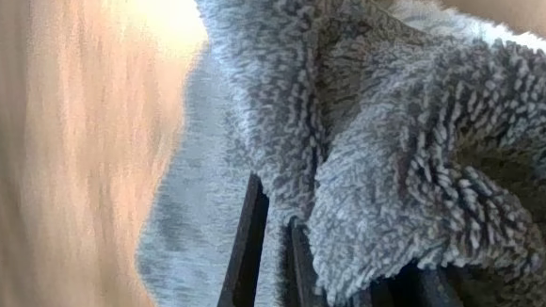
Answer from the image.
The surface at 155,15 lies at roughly 20.2 cm from the camera.
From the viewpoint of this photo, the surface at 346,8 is 11.8 cm away.
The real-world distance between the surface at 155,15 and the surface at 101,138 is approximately 6.1 cm.
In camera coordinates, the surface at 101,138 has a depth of 23.8 cm.
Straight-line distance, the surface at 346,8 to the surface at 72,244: 19.9 cm.
